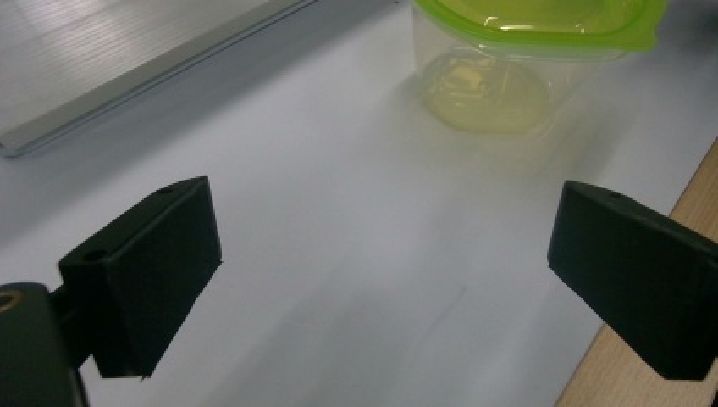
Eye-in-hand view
Measured from the camera, the surface at [581, 223] is eight centimetres away.
The surface at [662, 390] lies at roughly thirteen centimetres from the camera.
The depth of the surface at [488, 316] is fourteen centimetres.
The camera is separated from the surface at [53, 38] by twenty centimetres.
Of the pair the surface at [491, 314] and the surface at [93, 323], the one farther out is the surface at [491, 314].
Taking depth into account, the surface at [93, 323] and the surface at [581, 223] are ten centimetres apart.
Seen from the camera, the surface at [115, 341] lies at a depth of six centimetres.
